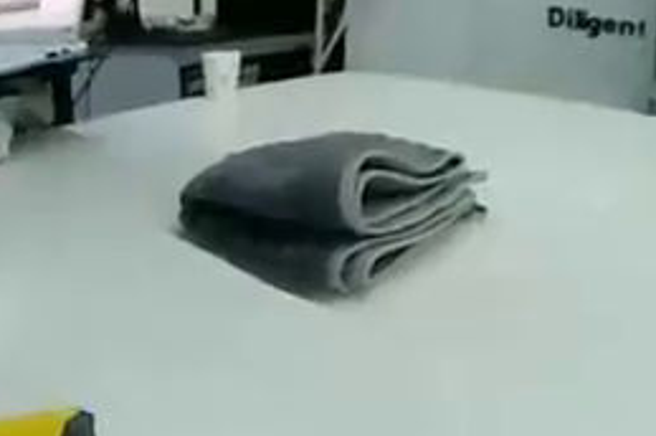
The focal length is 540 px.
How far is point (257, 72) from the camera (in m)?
2.777
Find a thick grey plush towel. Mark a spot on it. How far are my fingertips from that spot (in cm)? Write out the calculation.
Where the fingertips would meet: pixel (430, 399), depth ≈ 12.8 cm
Thick grey plush towel: pixel (317, 214), depth ≈ 32.5 cm
Ahead = object depth − fingertip depth = 32.5 − 12.8 = 19.7 cm
Right of the fingertips ≈ -5.3 cm
Down from the fingertips ≈ -3.5 cm
Distance = √(ahead² + right² + down²) = √(19.7² + (-5.3)² + (-3.5)²) = 20.7 cm
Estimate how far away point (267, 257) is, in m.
0.340
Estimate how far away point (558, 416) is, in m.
0.226
